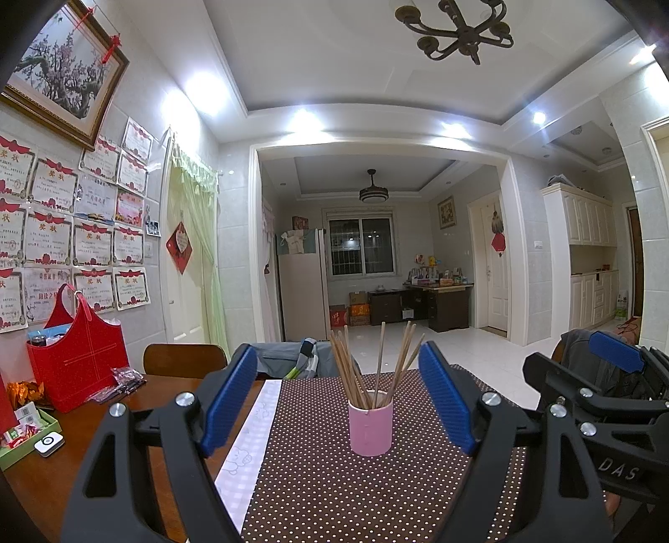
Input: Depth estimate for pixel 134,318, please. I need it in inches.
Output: I'd estimate 37.6 inches.
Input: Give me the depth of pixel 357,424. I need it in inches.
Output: The camera is 15.2 inches from pixel 357,424.
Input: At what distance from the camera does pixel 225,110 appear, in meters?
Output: It's 1.598 meters away.
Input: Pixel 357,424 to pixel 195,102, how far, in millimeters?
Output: I'd say 2152 millimeters.
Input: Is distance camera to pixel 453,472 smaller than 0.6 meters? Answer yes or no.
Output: yes
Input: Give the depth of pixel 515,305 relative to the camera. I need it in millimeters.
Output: Estimated at 2597 millimeters.
